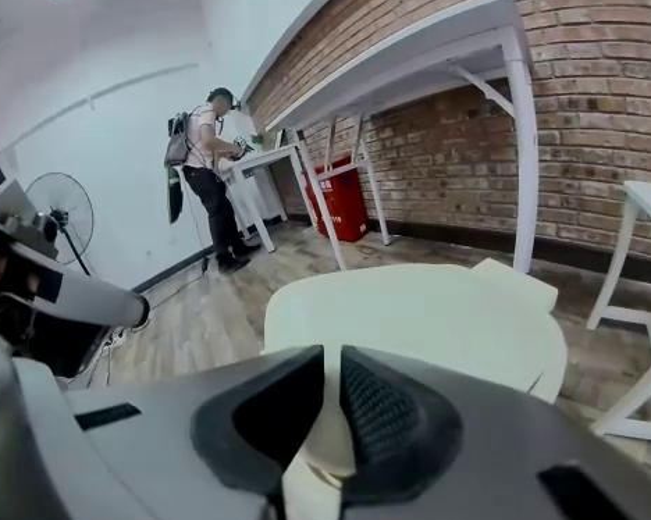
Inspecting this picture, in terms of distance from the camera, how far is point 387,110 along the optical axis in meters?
0.864

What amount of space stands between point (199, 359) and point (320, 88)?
1101 millimetres

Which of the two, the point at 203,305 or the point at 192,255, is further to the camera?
the point at 192,255

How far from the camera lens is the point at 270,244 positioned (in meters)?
1.673

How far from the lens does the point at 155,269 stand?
1924 mm

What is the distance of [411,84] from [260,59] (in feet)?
4.633

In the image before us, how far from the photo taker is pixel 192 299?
1380 millimetres

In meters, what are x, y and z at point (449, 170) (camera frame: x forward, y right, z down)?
(0.798, 0.558, -0.400)

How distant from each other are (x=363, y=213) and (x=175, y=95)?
2.364 metres

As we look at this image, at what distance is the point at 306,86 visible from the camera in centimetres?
116.8

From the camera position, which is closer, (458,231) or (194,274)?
(458,231)

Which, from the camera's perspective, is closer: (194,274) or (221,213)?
(221,213)

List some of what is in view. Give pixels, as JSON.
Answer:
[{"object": "fan", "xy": [59, 207]}]

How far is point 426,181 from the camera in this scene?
922 millimetres

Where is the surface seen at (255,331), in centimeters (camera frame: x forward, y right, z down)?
(89.4, -31.3, 32.0)

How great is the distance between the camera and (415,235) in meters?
1.141

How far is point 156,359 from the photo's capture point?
2.926 ft

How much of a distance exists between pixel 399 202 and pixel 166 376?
148.4cm
